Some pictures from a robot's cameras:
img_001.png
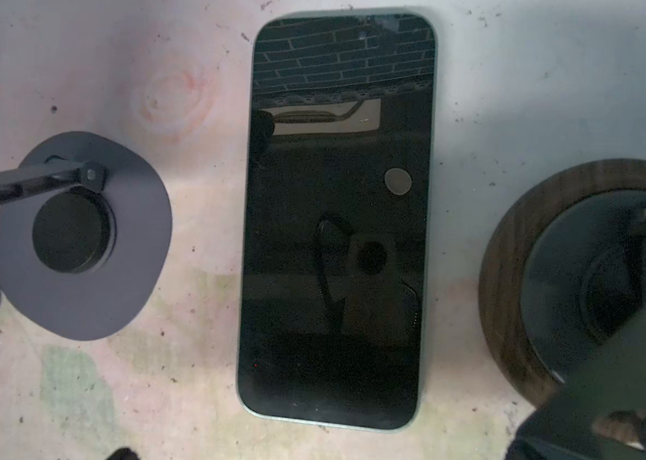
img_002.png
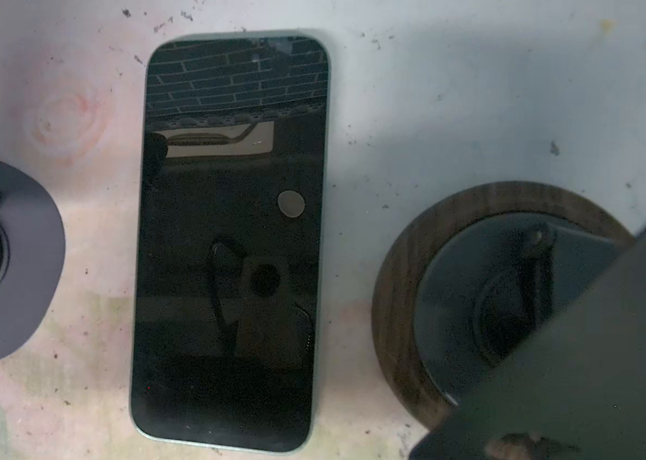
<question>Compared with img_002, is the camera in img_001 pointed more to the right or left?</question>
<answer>left</answer>
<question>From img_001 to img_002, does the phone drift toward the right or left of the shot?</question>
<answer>left</answer>
